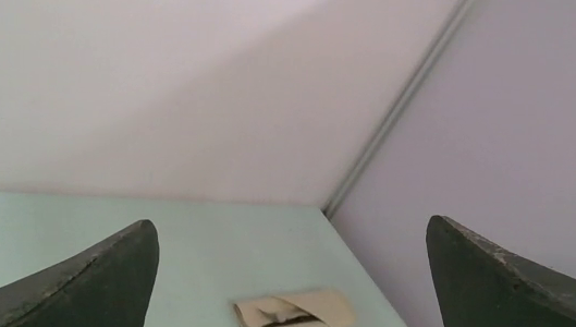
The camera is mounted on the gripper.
**Which lies at the greater depth: the spot at <523, 270> or the spot at <438, 44>?**
I think the spot at <438, 44>.

**Range to the spot at <364, 86>?**
It's about 106.9 cm away.

**does the camera sit more than 55 cm from the spot at <206, 121>
(yes/no)**
Yes.

**Which is more close to camera, the spot at <201, 58> or the spot at <289, 172>?**
Should be the spot at <201, 58>.

**In this picture, how far from the camera is the spot at <11, 273>?**
68.6 cm from the camera.

**Estimate the distance that separates the spot at <438, 44> and the spot at <364, 86>.**
Close to 20.3 cm.

**What's the distance between the spot at <201, 58> and the spot at <523, 270>?**
~78.3 cm

